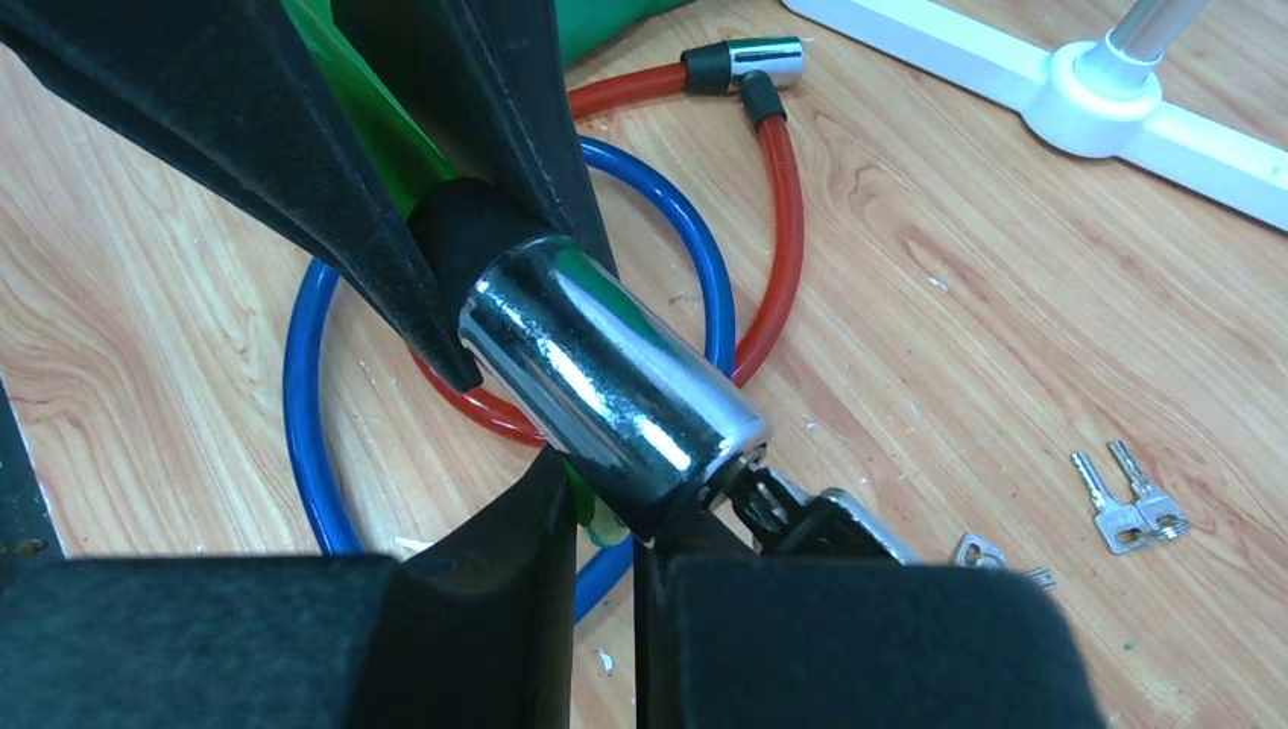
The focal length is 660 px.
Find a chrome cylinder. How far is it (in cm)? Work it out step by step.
Pixel: (655, 426)
Edge pixels: (495, 261), (715, 492)
Apparent size = sqrt((715 - 495)^2 + (492 - 261)^2) = 319 px
Actual size ≈ 4.1 cm
Distance = focal length * actual size / apparent size = 660 * 4.1 / 319 = 8.5 cm
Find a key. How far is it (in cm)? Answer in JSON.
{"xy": [1124, 527], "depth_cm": 25.3}
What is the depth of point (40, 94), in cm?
31.4
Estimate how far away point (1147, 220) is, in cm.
32.6
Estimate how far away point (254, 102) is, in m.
0.061
